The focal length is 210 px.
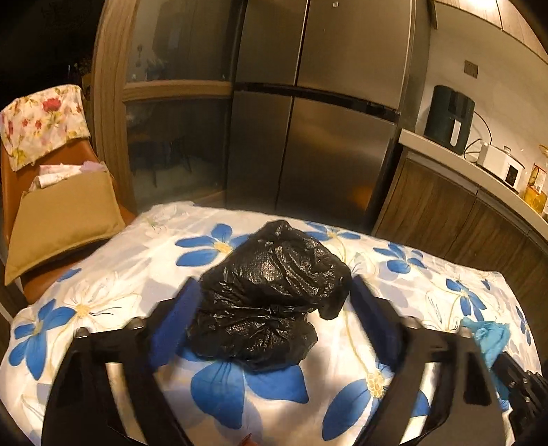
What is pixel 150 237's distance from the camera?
239mm

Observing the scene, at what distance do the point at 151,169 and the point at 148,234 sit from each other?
73.9 cm

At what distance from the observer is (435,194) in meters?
0.584

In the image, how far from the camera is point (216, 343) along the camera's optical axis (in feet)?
0.360

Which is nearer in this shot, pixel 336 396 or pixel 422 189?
pixel 336 396

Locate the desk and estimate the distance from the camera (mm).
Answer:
(111, 302), 136 mm

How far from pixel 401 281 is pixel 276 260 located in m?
0.181

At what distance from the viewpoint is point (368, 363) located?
0.427 ft

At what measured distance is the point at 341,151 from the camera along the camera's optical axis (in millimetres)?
638

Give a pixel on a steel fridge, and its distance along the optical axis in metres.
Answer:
[309,134], 0.686 metres

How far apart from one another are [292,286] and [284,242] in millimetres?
28

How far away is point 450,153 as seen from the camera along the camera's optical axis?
0.487m

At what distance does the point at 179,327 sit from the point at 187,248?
0.512 ft

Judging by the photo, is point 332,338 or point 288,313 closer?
point 288,313

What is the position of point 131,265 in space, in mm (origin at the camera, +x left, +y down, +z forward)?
(148, 43, 184)

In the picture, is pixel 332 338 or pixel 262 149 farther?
pixel 262 149

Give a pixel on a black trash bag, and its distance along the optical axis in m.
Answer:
[267, 295], 0.118 m

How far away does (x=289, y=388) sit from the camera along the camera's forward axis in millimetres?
111

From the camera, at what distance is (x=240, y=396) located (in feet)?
0.333

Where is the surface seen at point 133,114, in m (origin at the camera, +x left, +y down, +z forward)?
(0.538, -0.418, 0.617)
